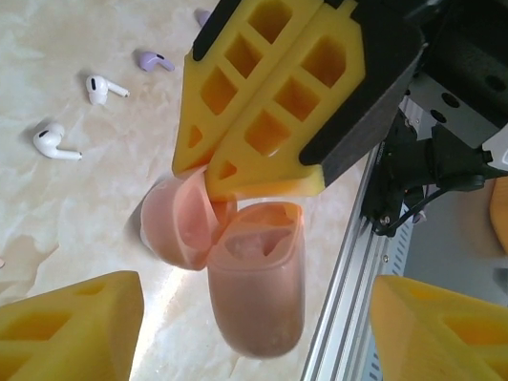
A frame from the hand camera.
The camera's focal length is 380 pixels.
<question>Please tell me the depth of the purple earbud near (149, 60) as seen from the camera.
a. 17.4 centimeters
b. 5.5 centimeters
c. 31.1 centimeters
d. 9.8 centimeters</question>
<answer>c</answer>
<question>Please tell me the depth of the white earbud near (98, 87) as seen from the camera.
a. 13.8 centimeters
b. 55.7 centimeters
c. 27.7 centimeters</question>
<answer>c</answer>
<question>Please tell me the depth of the pink charging case near (257, 259) as seen from the camera.
a. 13.9 centimeters
b. 8.3 centimeters</question>
<answer>b</answer>
<question>Along whichever side is longest, how long is the pink charging case near (257, 259)?
a. 6.0 centimeters
b. 9.1 centimeters
c. 4.0 centimeters</question>
<answer>c</answer>
<question>To pick up the pink charging case near (257, 259), how wide is it across?</question>
<answer>2.1 centimeters</answer>
